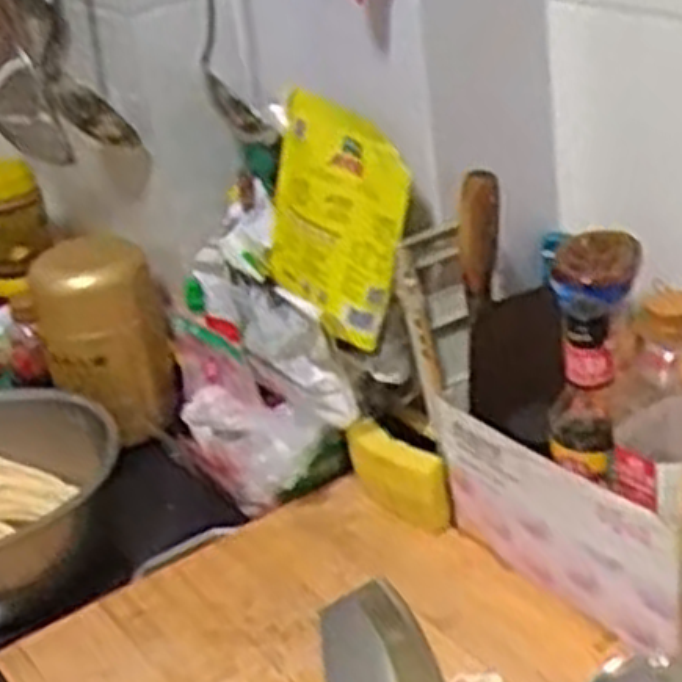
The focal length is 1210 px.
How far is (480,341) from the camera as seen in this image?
919mm

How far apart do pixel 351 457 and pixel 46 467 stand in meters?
0.262

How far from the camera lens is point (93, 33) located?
1051 mm

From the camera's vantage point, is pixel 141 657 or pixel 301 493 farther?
pixel 301 493

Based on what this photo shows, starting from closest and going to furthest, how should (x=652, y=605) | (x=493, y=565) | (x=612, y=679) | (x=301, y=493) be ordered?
(x=612, y=679) < (x=652, y=605) < (x=493, y=565) < (x=301, y=493)

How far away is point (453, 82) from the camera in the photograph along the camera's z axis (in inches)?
36.21

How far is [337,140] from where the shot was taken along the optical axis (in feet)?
3.081

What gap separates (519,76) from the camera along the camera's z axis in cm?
93.1

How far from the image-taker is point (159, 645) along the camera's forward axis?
34.33 inches

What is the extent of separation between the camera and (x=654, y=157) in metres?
0.981

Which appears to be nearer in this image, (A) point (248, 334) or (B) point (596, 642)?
(B) point (596, 642)

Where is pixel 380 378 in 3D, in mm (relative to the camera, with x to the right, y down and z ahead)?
(32, 30, 979)

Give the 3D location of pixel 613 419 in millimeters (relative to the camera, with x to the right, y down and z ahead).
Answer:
(184, 53, 804)

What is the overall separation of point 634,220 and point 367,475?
30.6 cm

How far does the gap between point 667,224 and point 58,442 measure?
21.39 inches

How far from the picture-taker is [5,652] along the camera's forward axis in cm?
89.9

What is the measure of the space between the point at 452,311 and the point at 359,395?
121 millimetres

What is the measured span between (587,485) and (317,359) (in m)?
0.263

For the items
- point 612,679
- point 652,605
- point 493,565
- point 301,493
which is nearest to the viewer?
point 612,679

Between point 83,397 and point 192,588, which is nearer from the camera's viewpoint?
point 192,588

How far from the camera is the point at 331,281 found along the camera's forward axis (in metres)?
0.937

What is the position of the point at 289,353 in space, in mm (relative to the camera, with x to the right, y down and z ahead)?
(-40, 10, 951)

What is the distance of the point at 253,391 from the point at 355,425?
0.100 m
